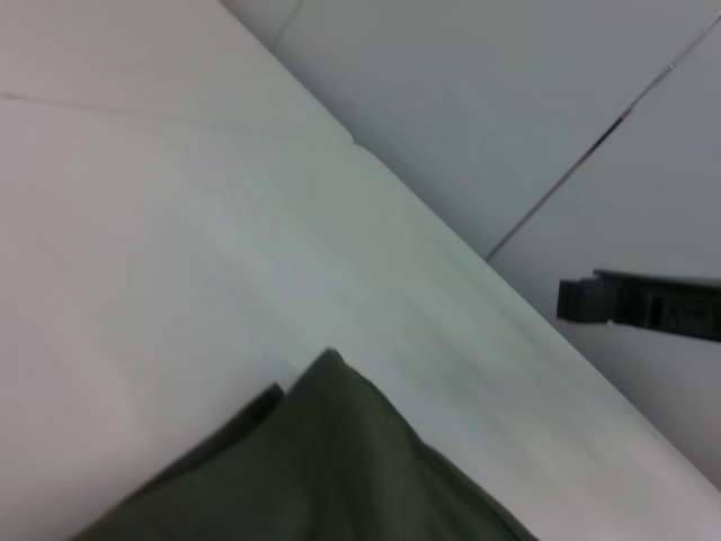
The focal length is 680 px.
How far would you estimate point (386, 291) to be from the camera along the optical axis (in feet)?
1.711

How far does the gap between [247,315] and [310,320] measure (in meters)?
0.050

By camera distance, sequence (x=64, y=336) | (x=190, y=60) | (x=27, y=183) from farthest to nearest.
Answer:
(x=190, y=60) → (x=27, y=183) → (x=64, y=336)

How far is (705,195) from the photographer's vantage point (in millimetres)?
689

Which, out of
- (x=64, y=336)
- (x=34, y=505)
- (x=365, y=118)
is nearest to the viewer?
(x=34, y=505)

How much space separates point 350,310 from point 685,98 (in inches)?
17.51

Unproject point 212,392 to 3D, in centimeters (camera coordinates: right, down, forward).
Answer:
(-6.3, 5.3, 30.9)

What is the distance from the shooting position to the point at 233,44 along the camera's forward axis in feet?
2.529

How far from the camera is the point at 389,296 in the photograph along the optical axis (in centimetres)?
51.7

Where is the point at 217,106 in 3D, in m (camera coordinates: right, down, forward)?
(-0.116, -0.145, 0.593)

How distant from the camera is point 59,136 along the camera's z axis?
39.3 centimetres

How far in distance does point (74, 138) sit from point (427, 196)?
0.486 metres

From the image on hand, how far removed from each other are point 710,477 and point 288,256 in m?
0.551

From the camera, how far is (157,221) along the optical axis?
0.389 m

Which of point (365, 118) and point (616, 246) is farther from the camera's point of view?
point (365, 118)

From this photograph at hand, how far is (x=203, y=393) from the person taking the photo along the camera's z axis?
304 mm

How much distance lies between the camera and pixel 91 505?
0.229 meters

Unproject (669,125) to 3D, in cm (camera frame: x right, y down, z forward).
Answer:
(31.7, -15.0, 69.3)

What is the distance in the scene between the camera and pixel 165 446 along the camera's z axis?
0.268 metres

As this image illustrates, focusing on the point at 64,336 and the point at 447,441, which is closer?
the point at 64,336

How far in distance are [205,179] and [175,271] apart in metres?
0.123

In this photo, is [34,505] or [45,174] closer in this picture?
[34,505]

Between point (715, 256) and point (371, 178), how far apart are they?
1.166 ft
